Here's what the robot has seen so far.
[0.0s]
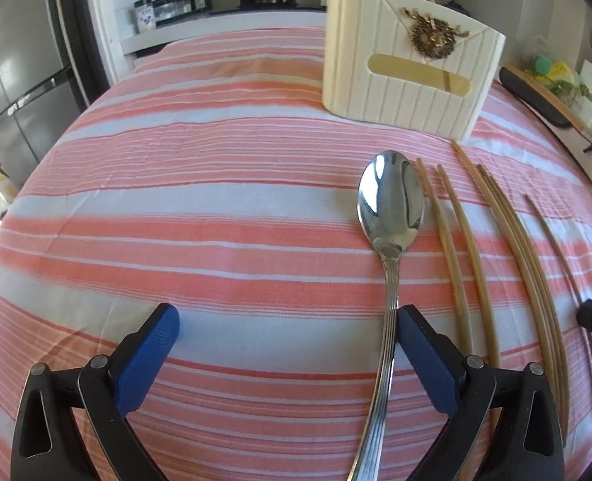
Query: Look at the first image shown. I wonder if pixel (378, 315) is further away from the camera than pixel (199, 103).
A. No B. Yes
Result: A
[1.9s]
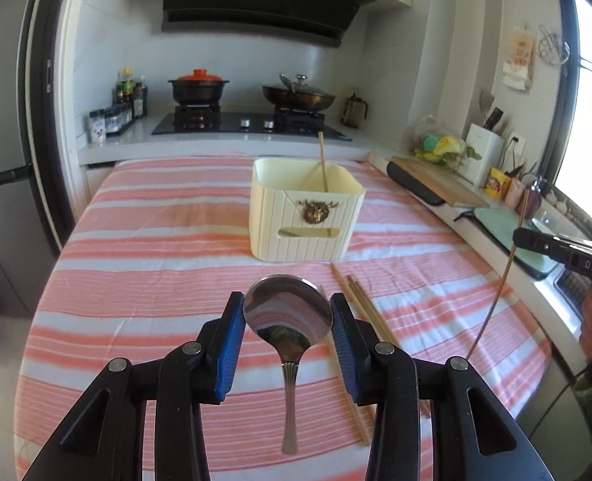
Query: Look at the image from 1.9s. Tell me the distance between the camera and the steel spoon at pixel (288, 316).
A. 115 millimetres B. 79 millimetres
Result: A
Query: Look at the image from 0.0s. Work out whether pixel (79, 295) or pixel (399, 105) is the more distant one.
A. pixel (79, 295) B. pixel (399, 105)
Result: B
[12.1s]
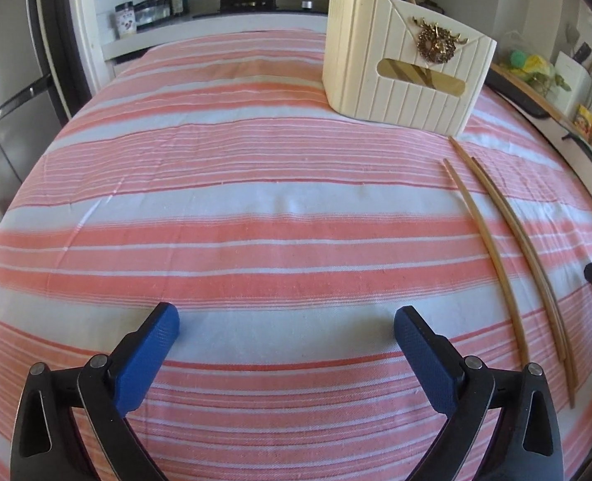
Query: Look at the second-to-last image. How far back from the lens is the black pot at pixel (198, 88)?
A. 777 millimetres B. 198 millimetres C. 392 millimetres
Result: A
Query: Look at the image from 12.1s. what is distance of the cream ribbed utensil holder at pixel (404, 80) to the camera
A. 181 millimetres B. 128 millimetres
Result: A
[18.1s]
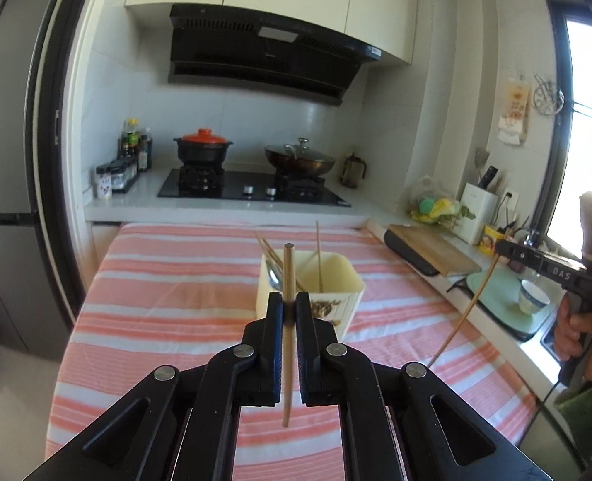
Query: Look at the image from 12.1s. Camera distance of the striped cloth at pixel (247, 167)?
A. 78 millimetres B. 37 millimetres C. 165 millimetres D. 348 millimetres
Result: C
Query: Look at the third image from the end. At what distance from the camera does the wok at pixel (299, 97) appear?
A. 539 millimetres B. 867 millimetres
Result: B
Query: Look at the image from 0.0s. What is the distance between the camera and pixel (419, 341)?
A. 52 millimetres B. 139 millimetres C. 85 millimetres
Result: C
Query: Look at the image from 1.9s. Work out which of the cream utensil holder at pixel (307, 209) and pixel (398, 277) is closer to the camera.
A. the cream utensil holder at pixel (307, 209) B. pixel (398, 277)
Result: A
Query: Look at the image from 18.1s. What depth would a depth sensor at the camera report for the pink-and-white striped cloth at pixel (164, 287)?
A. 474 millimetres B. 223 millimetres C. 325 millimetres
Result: A
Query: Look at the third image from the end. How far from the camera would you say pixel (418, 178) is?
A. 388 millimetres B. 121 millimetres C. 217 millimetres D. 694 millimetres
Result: D
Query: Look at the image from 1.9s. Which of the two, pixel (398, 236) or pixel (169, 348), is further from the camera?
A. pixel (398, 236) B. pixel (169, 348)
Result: A
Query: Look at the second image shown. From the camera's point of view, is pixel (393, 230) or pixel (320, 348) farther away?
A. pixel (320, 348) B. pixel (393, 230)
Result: B
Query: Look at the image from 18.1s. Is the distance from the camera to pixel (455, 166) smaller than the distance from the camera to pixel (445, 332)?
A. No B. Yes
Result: A
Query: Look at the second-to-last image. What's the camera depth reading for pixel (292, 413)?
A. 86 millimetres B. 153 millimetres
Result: A
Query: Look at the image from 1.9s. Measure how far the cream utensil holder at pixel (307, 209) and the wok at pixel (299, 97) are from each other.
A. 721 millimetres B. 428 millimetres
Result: A
